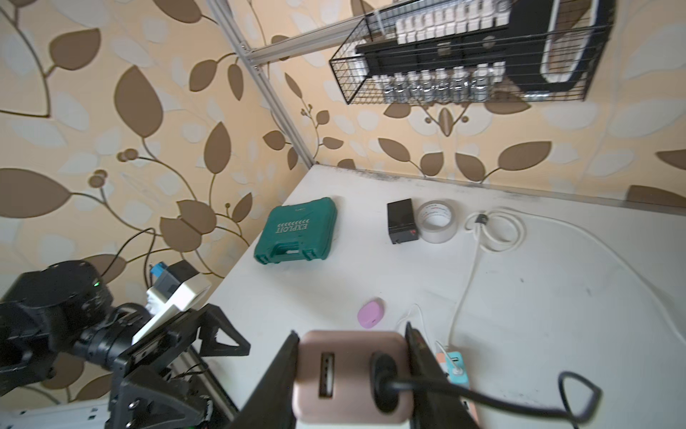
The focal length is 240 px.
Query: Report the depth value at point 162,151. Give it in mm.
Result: 664mm
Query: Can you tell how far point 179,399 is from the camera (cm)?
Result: 25.1cm
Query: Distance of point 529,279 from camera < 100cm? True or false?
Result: true
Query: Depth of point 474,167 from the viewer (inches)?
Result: 25.6in
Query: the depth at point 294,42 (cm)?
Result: 65.1cm
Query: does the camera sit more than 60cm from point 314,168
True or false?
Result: true
